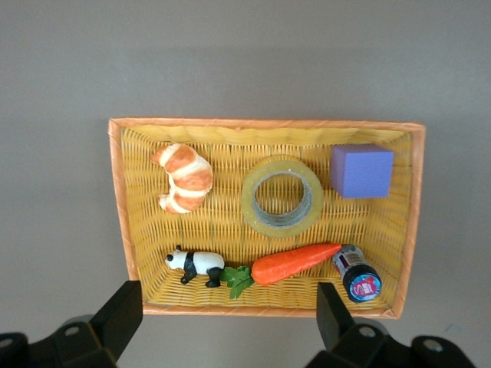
Robot, how far are your fingertips from the basket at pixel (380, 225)? -> I'd put it at 34.9 cm.
how far in front of the tool tip is the tape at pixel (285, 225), along the approach -> Estimated 24.9 cm.
How far laterally do the gripper fingers have to travel to be aligned with the tape? -> 6.2 cm right, more or less.
